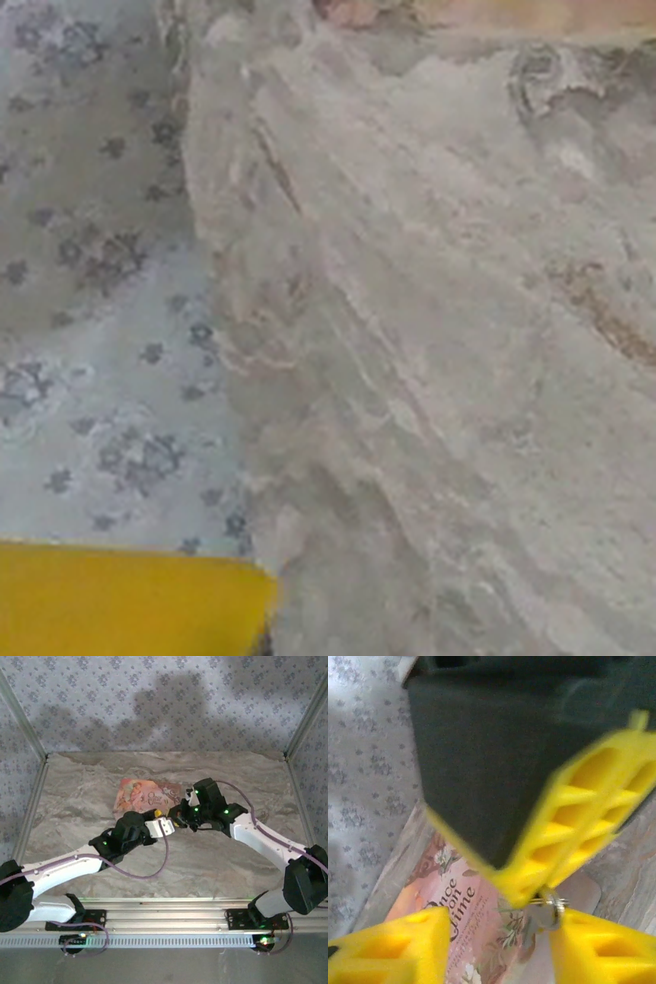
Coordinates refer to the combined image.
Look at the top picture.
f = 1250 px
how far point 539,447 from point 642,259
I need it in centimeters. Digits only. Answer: 9.0
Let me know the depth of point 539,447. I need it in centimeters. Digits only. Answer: 41.0
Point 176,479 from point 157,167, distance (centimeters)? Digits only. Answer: 17.9
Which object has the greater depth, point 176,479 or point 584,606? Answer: point 176,479
